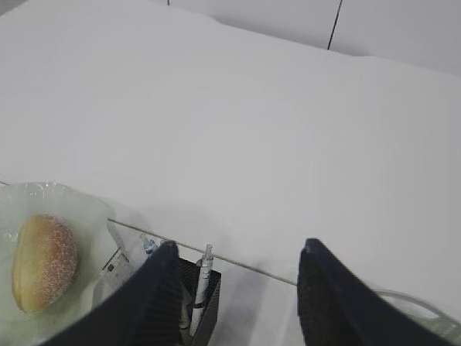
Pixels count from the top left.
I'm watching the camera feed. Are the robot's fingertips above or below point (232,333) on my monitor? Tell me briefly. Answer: In the shot, the robot's fingertips are above point (232,333).
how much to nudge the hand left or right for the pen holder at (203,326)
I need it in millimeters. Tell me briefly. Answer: About 29mm left.
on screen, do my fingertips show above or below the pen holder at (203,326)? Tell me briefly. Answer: In the picture, the fingertips are above the pen holder at (203,326).
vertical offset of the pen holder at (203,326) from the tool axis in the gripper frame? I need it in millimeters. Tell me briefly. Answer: You need 191mm down.
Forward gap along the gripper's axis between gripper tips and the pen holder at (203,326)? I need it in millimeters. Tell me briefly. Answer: Roughly 151mm ahead of the tips.
